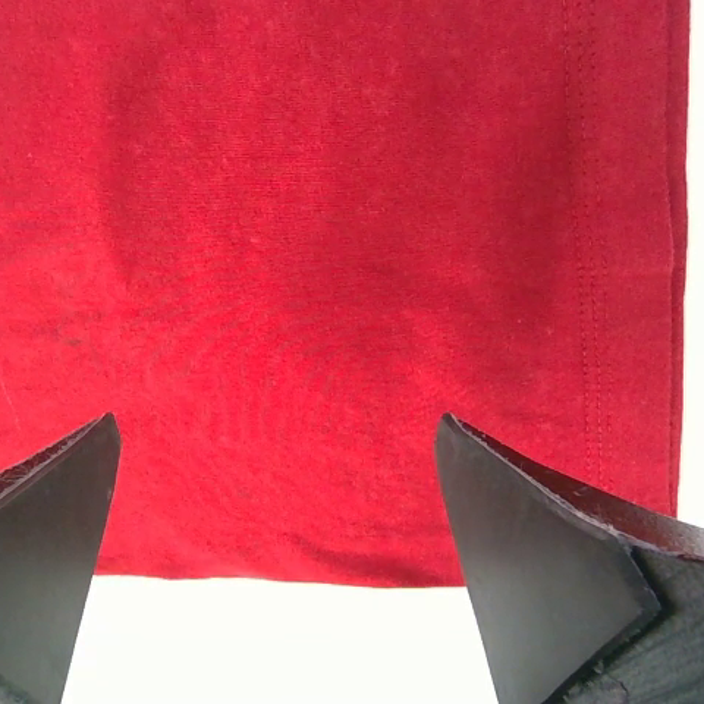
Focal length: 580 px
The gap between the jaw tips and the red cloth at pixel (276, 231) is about eight centimetres.
